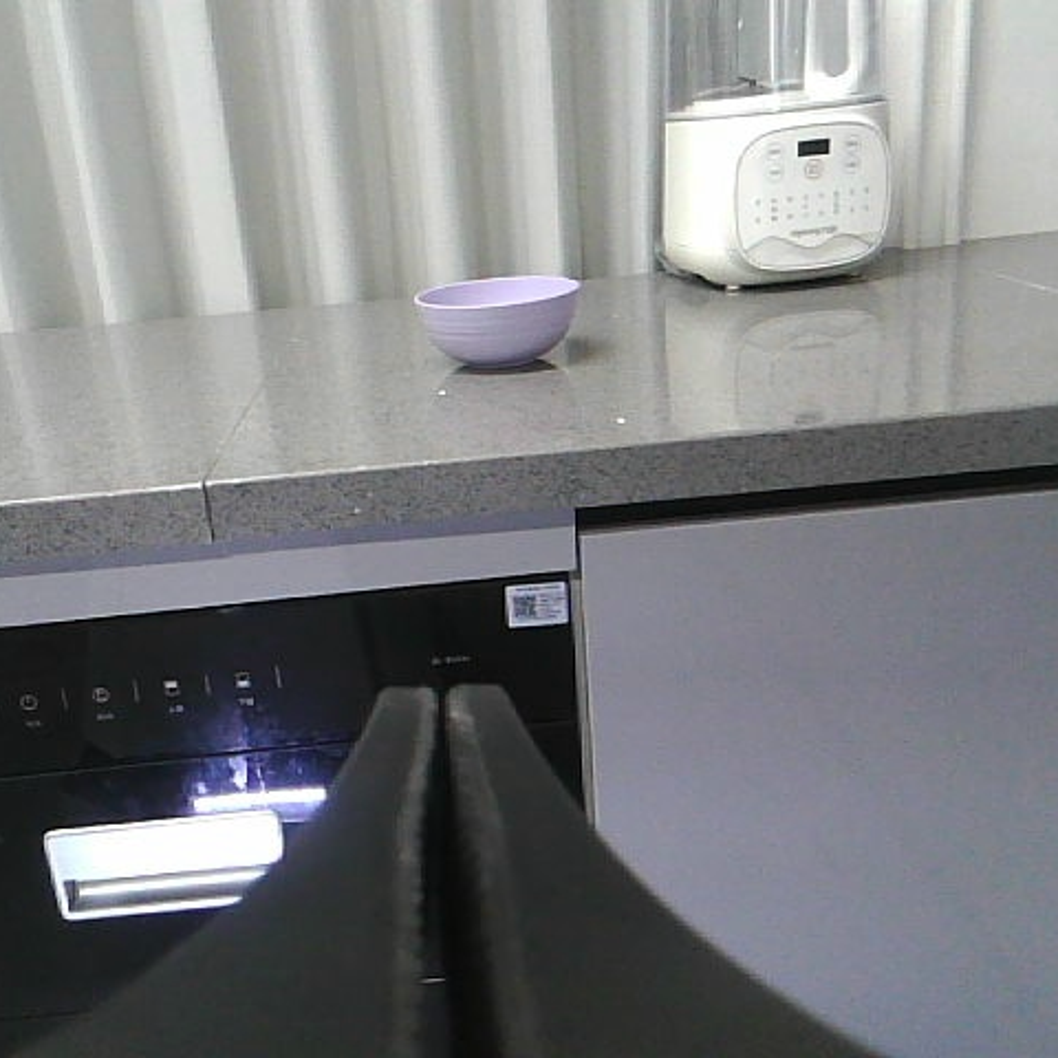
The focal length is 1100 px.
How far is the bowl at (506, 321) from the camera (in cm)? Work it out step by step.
True span ≈ 11.5 cm
Endpoints: (424, 321), (569, 321)
Apparent span = 569 - 424 = 145 px
Depth = focal length × true span / apparent span = 1100 × 11.5 / 145 = 87.2 cm
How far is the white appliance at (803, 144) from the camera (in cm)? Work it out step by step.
True span ≈ 21.3 cm
Endpoints: (664, 144), (887, 144)
Apparent span = 887 - 664 = 223 px
Depth = focal length × true span / apparent span = 1100 × 21.3 / 223 = 105.1 cm
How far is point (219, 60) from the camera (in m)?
1.194
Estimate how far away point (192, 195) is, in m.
1.259
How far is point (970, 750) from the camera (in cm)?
76.5
